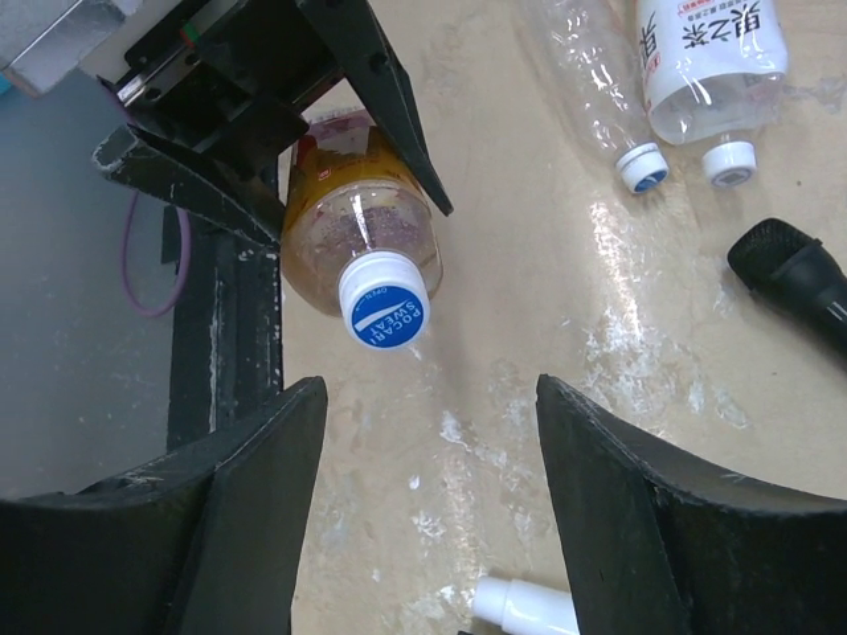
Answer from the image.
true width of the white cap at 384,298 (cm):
2.8
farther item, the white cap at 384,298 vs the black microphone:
black microphone
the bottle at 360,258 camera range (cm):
18.1
